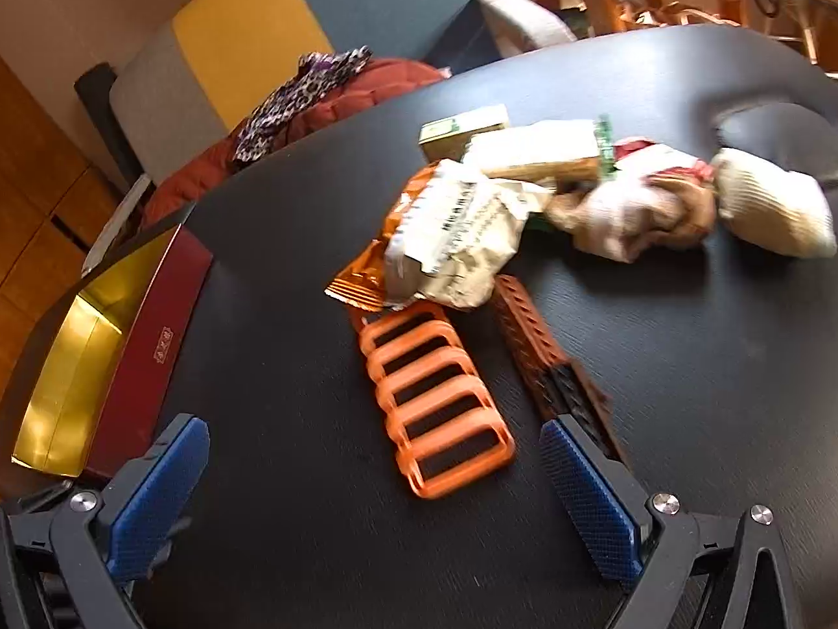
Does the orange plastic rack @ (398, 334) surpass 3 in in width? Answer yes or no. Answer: No.
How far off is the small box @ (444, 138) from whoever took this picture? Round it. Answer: 29 cm.
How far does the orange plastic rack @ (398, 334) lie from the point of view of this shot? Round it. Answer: 21 cm.
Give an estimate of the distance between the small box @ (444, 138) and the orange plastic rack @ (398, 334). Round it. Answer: 17 cm.
